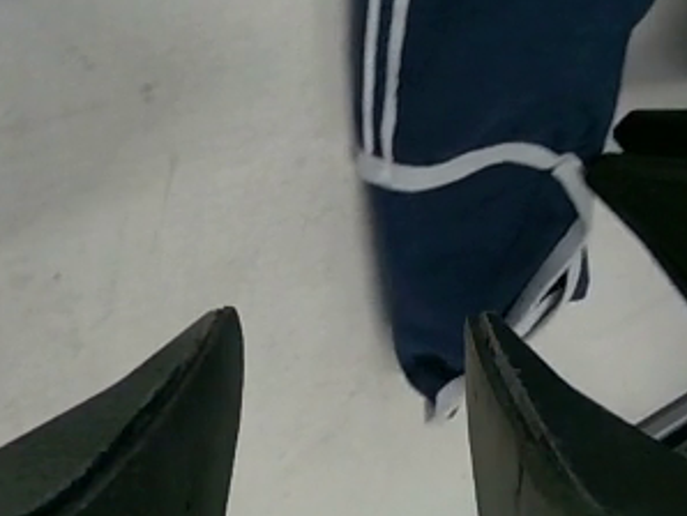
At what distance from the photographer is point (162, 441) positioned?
9.9 cm

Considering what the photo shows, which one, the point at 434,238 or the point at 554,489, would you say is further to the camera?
the point at 434,238

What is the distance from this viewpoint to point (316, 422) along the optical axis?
0.342m

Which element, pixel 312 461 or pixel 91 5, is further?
pixel 312 461

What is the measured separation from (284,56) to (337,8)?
1.8 centimetres

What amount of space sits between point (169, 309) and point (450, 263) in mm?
88

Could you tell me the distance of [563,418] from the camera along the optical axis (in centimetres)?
9.6

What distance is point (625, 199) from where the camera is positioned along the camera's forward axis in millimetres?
274

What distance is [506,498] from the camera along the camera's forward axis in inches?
3.94

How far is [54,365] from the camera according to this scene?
0.249 m

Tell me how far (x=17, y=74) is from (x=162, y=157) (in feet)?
0.146

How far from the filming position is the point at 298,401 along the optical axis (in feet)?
1.075

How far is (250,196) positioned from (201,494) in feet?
0.469

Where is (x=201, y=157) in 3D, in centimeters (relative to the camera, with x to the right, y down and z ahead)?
(-3.6, -2.6, 23.4)

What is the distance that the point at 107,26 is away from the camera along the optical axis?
197mm

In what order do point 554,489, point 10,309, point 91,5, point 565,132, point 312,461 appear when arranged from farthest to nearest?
1. point 312,461
2. point 565,132
3. point 10,309
4. point 91,5
5. point 554,489

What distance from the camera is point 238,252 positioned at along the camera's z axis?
264 millimetres

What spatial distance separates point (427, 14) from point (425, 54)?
1.1 centimetres

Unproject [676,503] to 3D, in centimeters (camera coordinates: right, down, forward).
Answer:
(2.7, 2.0, 7.2)

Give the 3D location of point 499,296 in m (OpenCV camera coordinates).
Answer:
(0.051, 0.012, 0.296)

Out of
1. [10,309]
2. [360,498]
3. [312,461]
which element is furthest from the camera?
[360,498]

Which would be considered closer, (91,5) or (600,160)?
(91,5)

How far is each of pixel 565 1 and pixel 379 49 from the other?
0.050 meters
